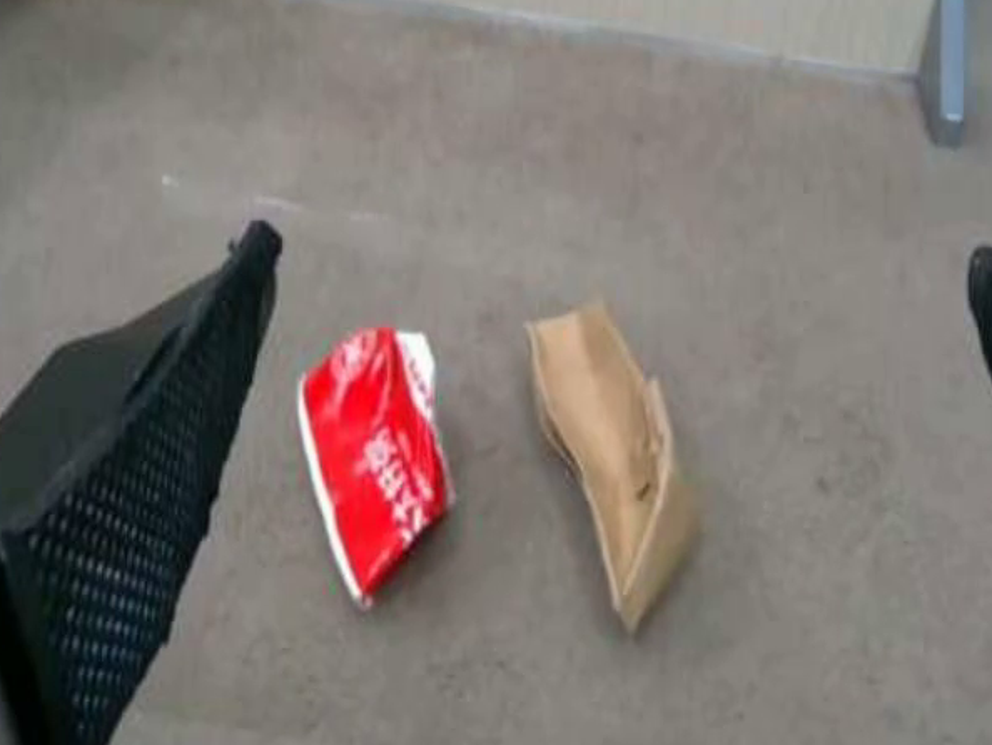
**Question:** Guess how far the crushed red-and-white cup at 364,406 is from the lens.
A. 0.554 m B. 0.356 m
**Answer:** A

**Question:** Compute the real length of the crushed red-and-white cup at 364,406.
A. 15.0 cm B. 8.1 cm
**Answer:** A

